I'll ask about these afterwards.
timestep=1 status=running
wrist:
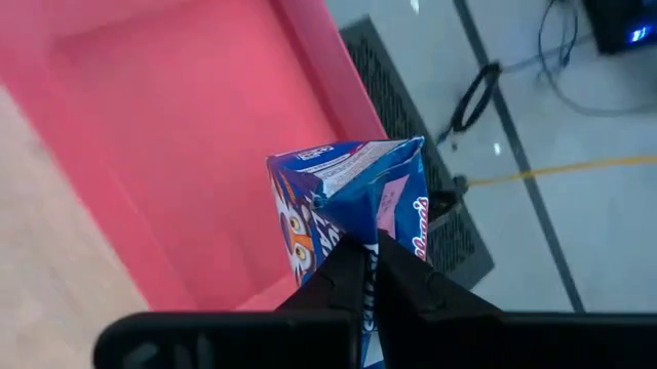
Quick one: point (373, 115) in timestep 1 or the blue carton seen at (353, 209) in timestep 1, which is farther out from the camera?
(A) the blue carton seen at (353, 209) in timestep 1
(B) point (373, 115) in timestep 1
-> (B) point (373, 115) in timestep 1
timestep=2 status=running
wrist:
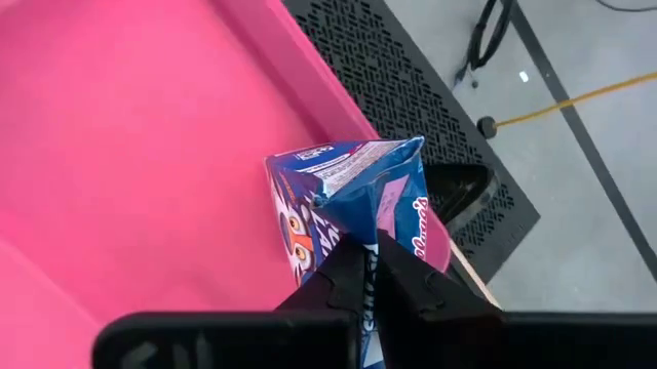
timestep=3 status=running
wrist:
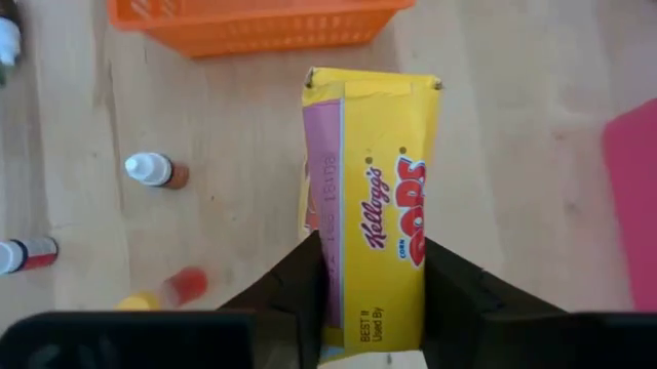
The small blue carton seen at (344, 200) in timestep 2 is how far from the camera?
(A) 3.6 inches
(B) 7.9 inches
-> (A) 3.6 inches
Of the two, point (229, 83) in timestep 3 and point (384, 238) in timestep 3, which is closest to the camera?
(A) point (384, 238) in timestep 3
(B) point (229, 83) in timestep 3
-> (A) point (384, 238) in timestep 3
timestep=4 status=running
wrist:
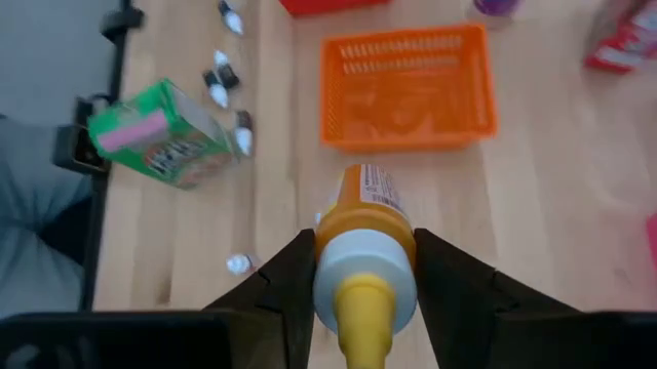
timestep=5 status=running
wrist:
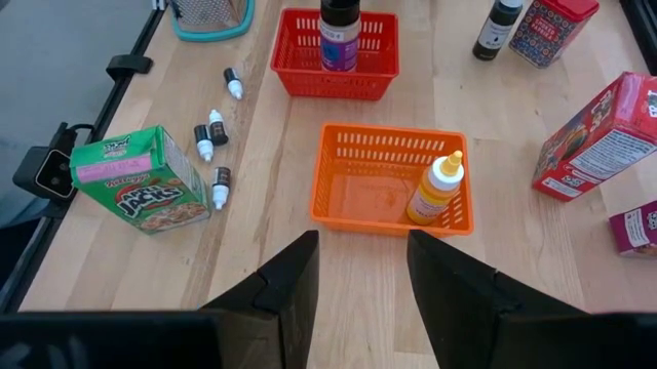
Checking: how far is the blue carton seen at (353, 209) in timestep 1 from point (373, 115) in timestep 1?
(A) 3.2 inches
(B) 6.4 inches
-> (B) 6.4 inches
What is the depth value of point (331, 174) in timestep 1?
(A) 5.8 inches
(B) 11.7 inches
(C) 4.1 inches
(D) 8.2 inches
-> (C) 4.1 inches
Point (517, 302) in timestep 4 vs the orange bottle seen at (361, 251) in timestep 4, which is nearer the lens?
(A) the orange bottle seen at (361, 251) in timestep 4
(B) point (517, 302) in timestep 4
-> (B) point (517, 302) in timestep 4
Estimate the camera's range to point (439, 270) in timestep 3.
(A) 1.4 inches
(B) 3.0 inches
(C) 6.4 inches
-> (B) 3.0 inches
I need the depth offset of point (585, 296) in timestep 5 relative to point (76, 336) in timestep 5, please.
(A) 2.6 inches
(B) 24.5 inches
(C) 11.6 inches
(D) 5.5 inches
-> (C) 11.6 inches
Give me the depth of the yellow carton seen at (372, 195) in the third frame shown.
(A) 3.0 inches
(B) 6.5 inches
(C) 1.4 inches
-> (A) 3.0 inches
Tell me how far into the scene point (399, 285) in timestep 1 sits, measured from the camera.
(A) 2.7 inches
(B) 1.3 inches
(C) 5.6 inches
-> (A) 2.7 inches
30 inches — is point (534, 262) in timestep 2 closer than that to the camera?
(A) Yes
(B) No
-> (B) No
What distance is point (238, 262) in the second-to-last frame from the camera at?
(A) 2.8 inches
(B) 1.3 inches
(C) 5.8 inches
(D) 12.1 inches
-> (D) 12.1 inches
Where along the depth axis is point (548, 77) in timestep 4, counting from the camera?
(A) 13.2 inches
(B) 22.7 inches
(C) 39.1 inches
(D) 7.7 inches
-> (A) 13.2 inches
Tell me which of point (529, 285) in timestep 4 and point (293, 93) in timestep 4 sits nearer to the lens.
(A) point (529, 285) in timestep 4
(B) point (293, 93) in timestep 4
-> (A) point (529, 285) in timestep 4
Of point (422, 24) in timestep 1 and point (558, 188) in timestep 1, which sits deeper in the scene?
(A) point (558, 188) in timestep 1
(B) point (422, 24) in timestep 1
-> (A) point (558, 188) in timestep 1
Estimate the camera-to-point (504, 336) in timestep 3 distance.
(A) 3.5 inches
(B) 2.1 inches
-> (B) 2.1 inches
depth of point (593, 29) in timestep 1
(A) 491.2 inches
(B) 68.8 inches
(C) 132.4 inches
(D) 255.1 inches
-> (B) 68.8 inches
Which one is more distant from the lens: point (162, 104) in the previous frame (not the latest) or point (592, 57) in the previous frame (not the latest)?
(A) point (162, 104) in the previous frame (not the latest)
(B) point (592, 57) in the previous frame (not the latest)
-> (B) point (592, 57) in the previous frame (not the latest)
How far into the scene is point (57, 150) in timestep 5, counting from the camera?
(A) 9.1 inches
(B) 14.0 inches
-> (B) 14.0 inches
